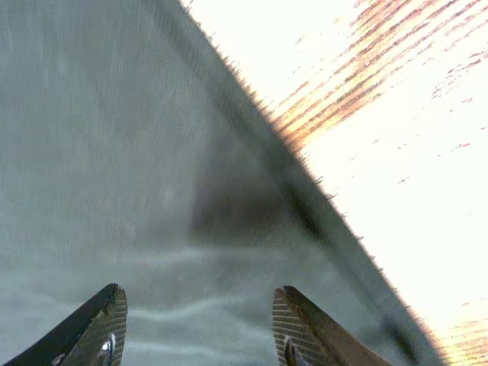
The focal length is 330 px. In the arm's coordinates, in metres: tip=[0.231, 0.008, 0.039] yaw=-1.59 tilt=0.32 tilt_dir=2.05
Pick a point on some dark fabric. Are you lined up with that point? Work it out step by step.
Dark fabric: at (86, 167)
Going straight down, the gripper lands at: (232, 205)
Offset right in the picture ≈ -0.067 m
Offset up in the picture ≈ 0.006 m
Picture right, in the arm's axes = (cos(yaw), sin(yaw)) = (cos(-1.59), sin(-1.59)) = (-0.019, -1.000)
Picture up, in the arm's axes = (-sin(yaw), cos(yaw)) = (1.000, -0.019)
Move = offset right × picture right + offset up × picture up = -0.067 × (-0.019, -1.000) + 0.006 × (1.000, -0.019) = (0.007, 0.067) m
New position = tip + move = (0.231, 0.008) + (0.007, 0.067) = (0.238, 0.075) m
Length of the move = √(0.007² + 0.067²) = 0.067 m
Lined up (within 0.02 m)? 0.067 ≥ 0.02, so no
